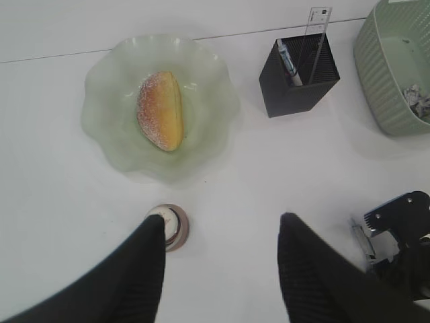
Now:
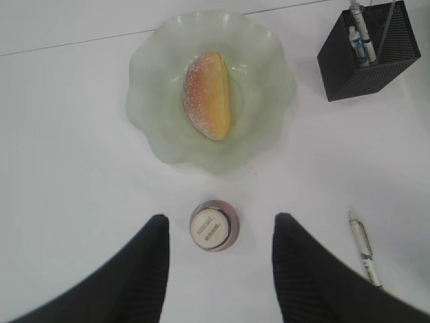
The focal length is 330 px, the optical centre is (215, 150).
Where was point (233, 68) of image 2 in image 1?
[185, 86]
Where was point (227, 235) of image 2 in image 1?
[177, 229]
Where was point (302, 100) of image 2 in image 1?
[246, 116]
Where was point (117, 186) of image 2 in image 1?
[70, 196]
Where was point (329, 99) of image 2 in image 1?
[269, 116]
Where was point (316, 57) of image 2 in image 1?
[258, 79]
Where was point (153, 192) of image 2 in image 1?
[107, 201]
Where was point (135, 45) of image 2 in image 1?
[91, 62]
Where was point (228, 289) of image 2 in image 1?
[180, 291]
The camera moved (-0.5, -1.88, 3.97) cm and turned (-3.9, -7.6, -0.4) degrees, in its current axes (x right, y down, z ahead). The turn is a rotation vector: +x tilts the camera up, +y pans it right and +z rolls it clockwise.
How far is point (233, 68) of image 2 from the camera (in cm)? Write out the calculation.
Same point in image 1: (185, 86)
Lens distortion: small
Without the rotation = (185, 86) rotated by (3.9, 7.6, 0.4) degrees = (229, 62)
Parallax in y = 62 - 68 = -6 px, too small to triangulate
Depth: about 48.1 cm
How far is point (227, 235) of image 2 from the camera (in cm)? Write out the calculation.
Same point in image 1: (177, 229)
Lens distortion: small
Without the rotation = (177, 229) rotated by (3.9, 7.6, 0.4) degrees = (221, 205)
Parallax in y = 205 - 235 = -30 px
Pixels from centre = 205 - 150 = 55 px
Depth = (focal length * move down - pixels from centre * move ahead) / parallax = (330 * (-1.88) - 55 * 3.97) / (-30) = (-620.4 - 218.35) / (-30) = -838.75 / (-30) = 28.0 cm
